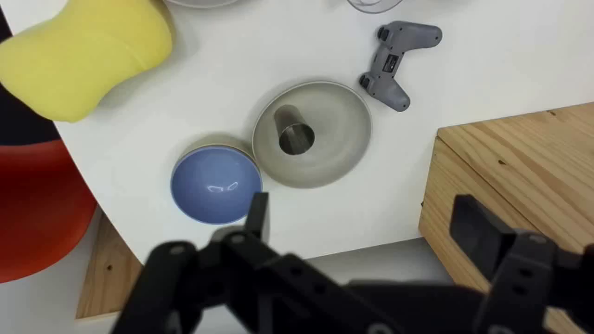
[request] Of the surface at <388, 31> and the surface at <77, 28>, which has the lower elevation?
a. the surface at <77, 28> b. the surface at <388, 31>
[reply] b. the surface at <388, 31>
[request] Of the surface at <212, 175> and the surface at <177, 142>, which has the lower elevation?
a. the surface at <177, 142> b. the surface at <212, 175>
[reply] a. the surface at <177, 142>
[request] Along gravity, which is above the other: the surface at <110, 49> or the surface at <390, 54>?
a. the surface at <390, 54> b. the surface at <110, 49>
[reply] b. the surface at <110, 49>
